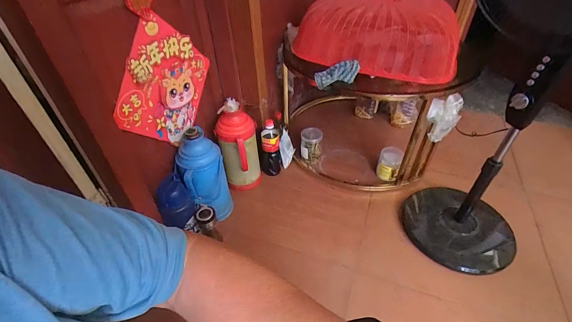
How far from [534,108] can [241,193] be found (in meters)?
0.997

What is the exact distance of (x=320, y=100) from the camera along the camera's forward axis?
1696 mm

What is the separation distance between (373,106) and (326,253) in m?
0.915

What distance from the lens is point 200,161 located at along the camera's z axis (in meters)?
0.912

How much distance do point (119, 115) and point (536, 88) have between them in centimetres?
99.7

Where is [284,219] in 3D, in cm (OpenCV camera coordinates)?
(-0.6, 22.9, 112.7)

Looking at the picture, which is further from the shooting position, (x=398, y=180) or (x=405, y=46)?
(x=398, y=180)

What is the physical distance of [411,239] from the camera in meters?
1.029

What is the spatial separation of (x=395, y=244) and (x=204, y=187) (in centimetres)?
69.4

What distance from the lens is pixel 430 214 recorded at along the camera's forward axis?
42.51 inches

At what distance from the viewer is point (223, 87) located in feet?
3.928

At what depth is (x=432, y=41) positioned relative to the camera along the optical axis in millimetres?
980

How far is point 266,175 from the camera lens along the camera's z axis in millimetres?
1246

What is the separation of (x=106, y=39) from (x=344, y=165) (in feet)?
3.262

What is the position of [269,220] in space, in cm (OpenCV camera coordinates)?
(-6.6, 23.7, 114.2)

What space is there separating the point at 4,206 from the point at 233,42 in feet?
2.650

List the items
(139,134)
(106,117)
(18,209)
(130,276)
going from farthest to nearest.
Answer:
1. (139,134)
2. (106,117)
3. (130,276)
4. (18,209)

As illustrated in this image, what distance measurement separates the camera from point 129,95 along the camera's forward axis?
2.344 feet

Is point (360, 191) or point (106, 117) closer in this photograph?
point (106, 117)

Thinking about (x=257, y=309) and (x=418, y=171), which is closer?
(x=257, y=309)

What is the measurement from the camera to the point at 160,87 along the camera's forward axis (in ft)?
2.638

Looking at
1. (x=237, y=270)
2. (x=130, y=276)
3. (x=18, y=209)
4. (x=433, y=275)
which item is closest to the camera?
(x=18, y=209)

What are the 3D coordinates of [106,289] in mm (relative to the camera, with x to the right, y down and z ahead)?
(-145, 103, 230)
